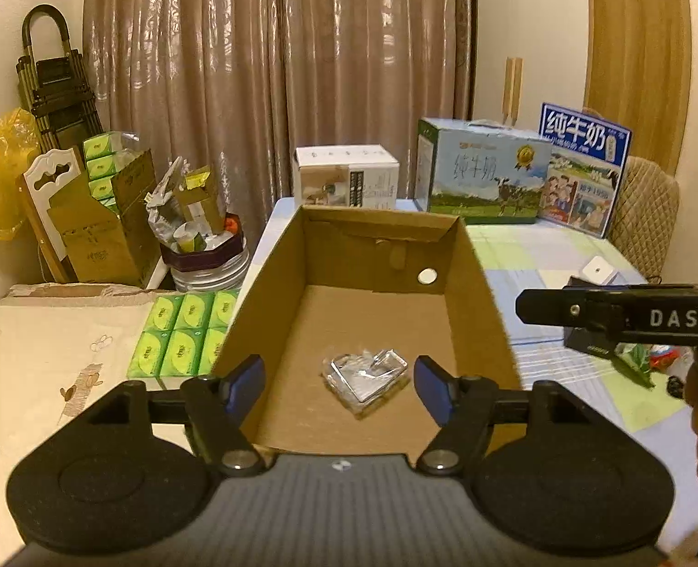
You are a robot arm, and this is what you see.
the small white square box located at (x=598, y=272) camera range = 49.1 centimeters
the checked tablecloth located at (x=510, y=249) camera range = 61.5 centimeters
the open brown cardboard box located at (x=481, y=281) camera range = 32.0 centimeters
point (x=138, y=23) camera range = 102.2 centimeters
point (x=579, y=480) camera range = 4.6 centimeters
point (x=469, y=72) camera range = 125.1 centimeters
